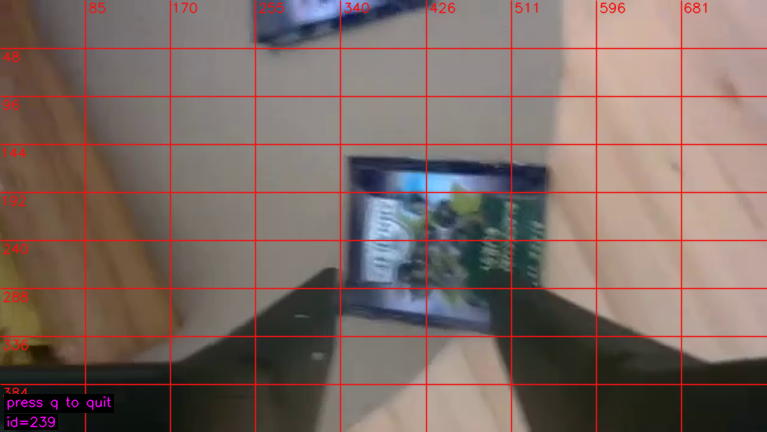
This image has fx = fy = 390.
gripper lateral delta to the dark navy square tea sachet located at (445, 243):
Right: 15 millimetres.
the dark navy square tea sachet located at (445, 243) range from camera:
154 millimetres.
